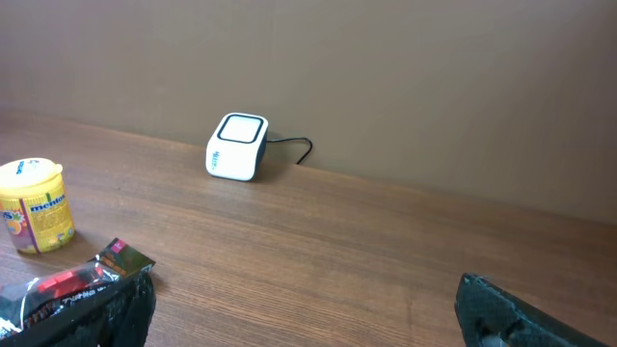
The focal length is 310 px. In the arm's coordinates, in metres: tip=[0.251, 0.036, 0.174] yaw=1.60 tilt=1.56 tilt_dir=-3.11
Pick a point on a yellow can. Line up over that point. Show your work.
Yellow can: pixel (33, 194)
Where the gripper would land: below the picture
Gap right in the picture ≈ -0.266 m
Gap up in the picture ≈ 0.202 m
Picture right, in the arm's axes = (cos(yaw), sin(yaw)) = (cos(1.60), sin(1.60)) = (-0.029, 1.000)
Picture up, in the arm's axes = (-sin(yaw), cos(yaw)) = (-1.000, -0.029)
Move = gap right × picture right + gap up × picture up = -0.266 × (-0.029, 1.000) + 0.202 × (-1.000, -0.029) = (-0.194, -0.272) m
Target = tip + move = (0.251, 0.036) + (-0.194, -0.272) = (0.057, -0.236) m
Length of the move = √((-0.194)² + (-0.272)²) = 0.334 m
Already lined up (within 0.02 m)? 0.334 ≥ 0.02, so no
